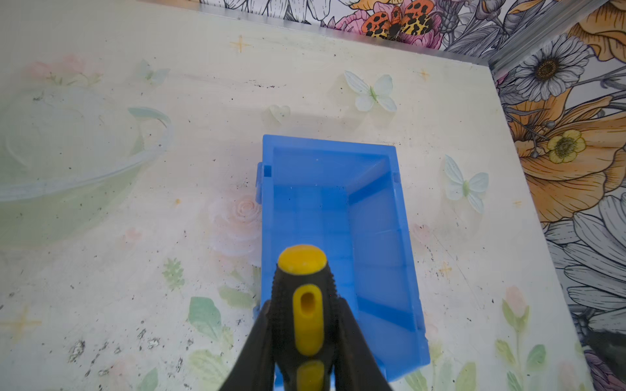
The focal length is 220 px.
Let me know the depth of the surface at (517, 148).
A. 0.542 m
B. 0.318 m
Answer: A. 0.542 m
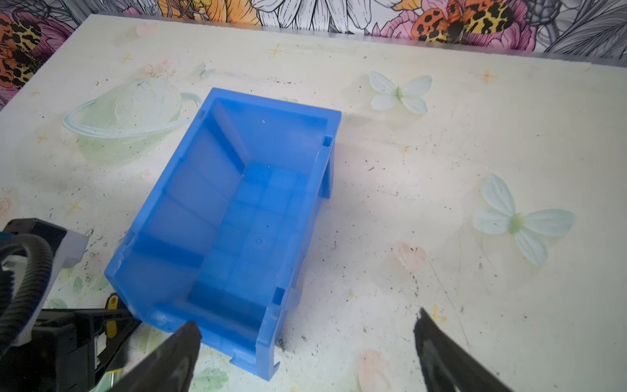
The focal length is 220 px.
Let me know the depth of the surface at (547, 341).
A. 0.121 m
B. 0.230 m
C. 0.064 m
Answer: B. 0.230 m
